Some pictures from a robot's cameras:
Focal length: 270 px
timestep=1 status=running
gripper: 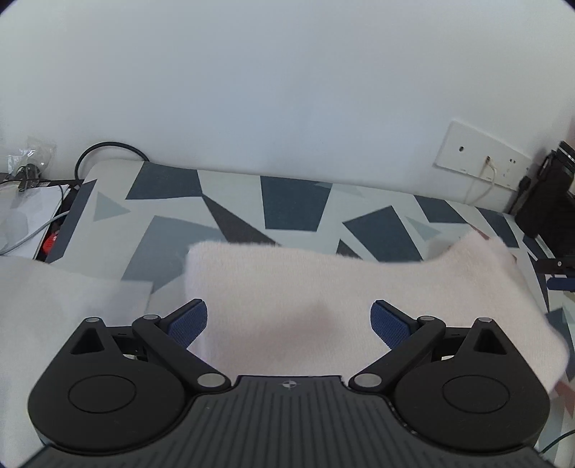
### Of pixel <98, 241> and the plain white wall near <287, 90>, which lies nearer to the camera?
pixel <98, 241>

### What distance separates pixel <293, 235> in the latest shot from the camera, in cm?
30.8 cm

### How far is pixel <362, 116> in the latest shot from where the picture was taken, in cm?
34.5 cm

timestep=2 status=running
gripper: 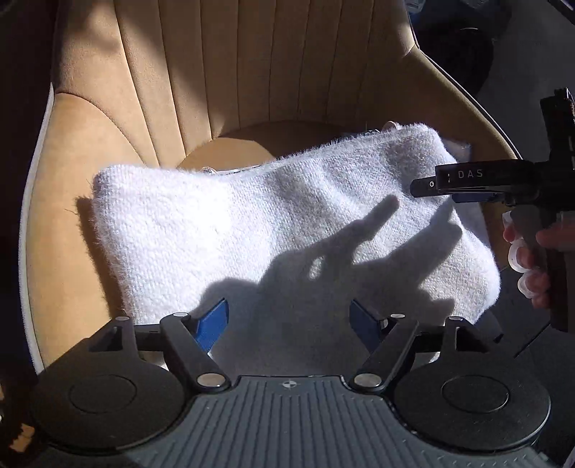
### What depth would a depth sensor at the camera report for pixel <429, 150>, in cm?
21.6 cm

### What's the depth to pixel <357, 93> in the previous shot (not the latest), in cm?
32.2 cm

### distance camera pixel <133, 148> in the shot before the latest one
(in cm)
33.4 cm

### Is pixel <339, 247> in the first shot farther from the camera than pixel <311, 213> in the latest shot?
yes

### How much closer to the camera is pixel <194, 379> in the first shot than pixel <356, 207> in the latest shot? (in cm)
14.7 cm

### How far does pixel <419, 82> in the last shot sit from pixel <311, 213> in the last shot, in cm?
25.8 cm

